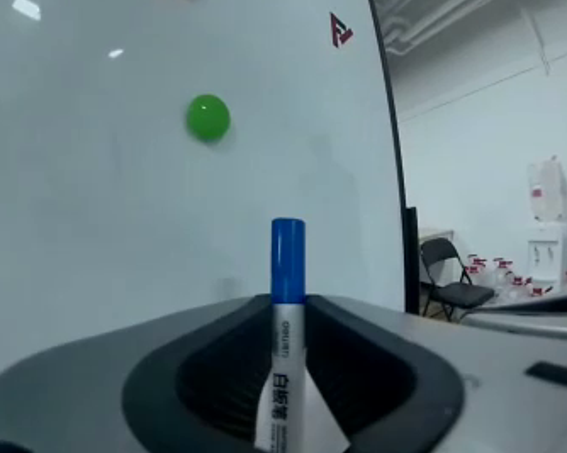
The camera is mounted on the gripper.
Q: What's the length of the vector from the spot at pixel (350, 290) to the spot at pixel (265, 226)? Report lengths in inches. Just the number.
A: 5.7
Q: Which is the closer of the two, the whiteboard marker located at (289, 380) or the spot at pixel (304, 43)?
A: whiteboard marker located at (289, 380)
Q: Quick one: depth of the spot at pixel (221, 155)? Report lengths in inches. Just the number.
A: 6.6
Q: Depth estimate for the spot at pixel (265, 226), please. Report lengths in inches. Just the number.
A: 7.8
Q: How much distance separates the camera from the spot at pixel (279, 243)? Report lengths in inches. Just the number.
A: 4.7
